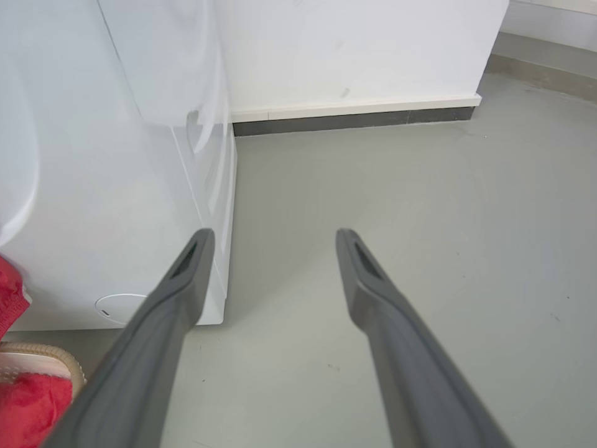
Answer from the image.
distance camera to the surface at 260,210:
0.692 m
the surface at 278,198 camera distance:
0.717 m
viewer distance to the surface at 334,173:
0.771 m
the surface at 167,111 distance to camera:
0.274 m
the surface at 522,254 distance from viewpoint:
0.607 m
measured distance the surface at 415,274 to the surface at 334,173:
0.315 m
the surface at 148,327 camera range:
0.068 m
